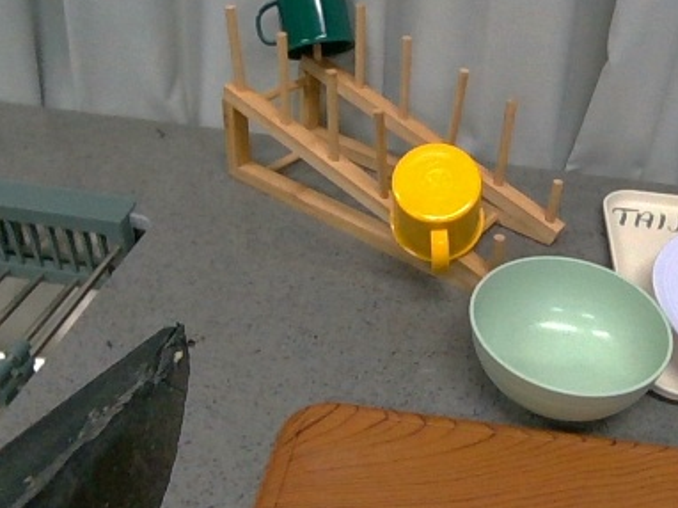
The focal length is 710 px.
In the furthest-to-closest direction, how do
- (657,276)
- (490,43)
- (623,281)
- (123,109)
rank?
(123,109) → (490,43) → (657,276) → (623,281)

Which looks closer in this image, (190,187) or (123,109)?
(190,187)

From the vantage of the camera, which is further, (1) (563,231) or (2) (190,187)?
(2) (190,187)

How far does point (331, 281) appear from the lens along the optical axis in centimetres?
59.8

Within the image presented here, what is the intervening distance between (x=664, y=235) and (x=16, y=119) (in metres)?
0.717

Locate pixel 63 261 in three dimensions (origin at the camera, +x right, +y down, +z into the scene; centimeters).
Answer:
(-26.8, 0.7, 72.3)

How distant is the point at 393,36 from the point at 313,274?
10.89 inches

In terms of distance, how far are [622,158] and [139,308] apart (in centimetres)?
50.3

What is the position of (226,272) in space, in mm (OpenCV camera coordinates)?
(-93, 15, 612)

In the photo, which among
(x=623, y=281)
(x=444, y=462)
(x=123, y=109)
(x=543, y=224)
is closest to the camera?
(x=444, y=462)

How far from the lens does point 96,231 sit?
0.684 meters

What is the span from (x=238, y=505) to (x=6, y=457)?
1.217 ft

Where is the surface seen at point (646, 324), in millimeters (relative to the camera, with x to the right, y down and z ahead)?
(216, 49, 480)

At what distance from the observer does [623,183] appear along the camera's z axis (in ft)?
2.399

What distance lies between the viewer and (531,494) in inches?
16.35

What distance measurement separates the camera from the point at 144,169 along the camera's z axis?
75.4 cm

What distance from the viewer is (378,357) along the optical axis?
524 mm

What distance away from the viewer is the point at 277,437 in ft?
1.522

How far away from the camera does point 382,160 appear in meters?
0.604

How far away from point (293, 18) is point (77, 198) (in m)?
0.271

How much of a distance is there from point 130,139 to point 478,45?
395 millimetres

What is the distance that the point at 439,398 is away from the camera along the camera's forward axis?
49.0 cm

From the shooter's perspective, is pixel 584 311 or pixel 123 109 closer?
pixel 584 311
